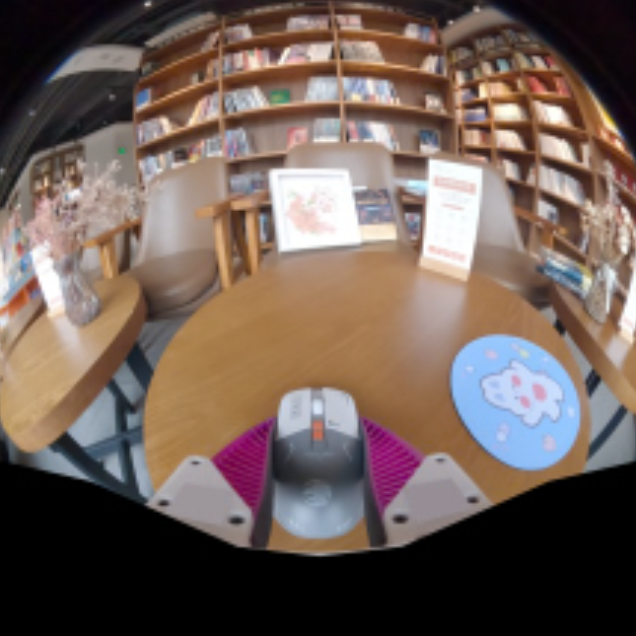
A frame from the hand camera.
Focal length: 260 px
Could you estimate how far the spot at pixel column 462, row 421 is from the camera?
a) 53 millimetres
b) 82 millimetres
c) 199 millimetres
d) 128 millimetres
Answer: c)
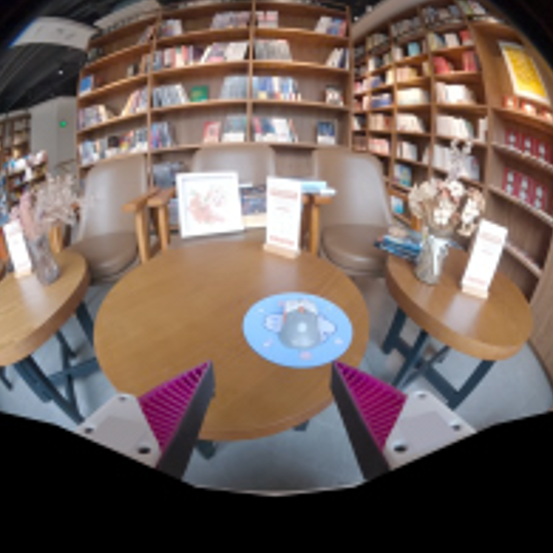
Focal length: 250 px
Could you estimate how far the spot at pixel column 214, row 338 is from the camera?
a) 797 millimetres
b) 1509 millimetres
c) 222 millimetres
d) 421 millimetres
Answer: d)
